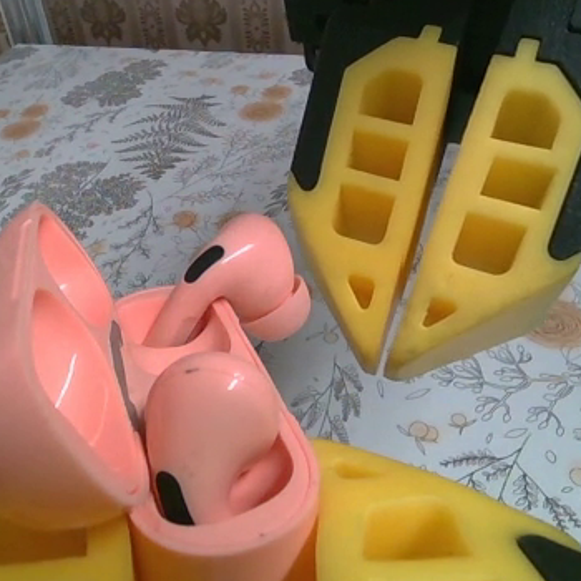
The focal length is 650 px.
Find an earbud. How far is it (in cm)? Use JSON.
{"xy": [213, 414], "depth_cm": 6.7}
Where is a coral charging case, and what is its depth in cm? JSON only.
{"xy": [43, 442], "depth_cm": 5.6}
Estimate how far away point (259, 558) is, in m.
0.06
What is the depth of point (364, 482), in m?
0.07
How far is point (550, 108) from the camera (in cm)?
11.5
